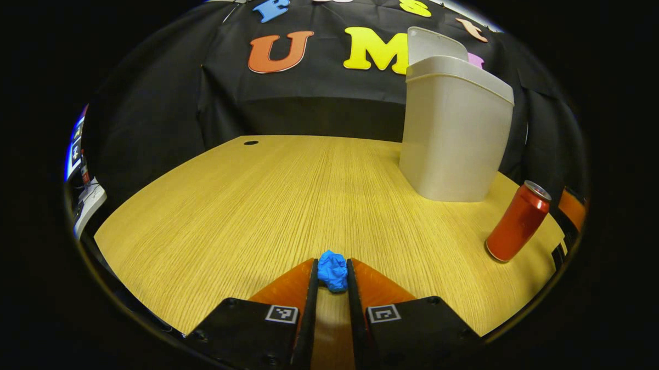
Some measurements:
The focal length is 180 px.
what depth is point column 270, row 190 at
About 276 millimetres.
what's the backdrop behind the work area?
It's a black fabric-like backdrop with colourful letters on it.
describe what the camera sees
A gripper holds a crumpled blue item over a light wood table with a whitish bin and a red can on the right, in front of a black backdrop with colourful letters.
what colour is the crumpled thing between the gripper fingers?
The crumpled thing is bright blue.
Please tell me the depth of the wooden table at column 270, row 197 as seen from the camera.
About 259 millimetres.
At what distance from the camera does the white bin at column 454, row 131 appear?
About 205 millimetres.
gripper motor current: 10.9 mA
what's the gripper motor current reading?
10.9 mA
